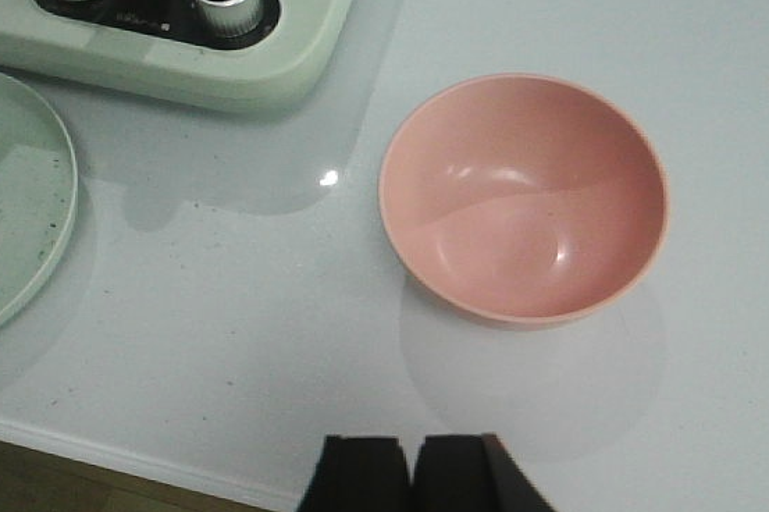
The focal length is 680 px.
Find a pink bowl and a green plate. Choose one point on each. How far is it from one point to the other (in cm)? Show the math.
Pink bowl: at (522, 191), depth ≈ 37.3 cm
Green plate: at (18, 174), depth ≈ 38.3 cm
Difference in the image plane ≈ 27.8 cm
Depth difference = 38.3 − 37.3 = 1.0 cm
Straight-line distance = √(difference in the image plane² + depth difference²) = √(27.8² + 1.0²) = 27.8 cm
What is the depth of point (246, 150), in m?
0.397
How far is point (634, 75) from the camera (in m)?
0.418
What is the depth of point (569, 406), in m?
0.339
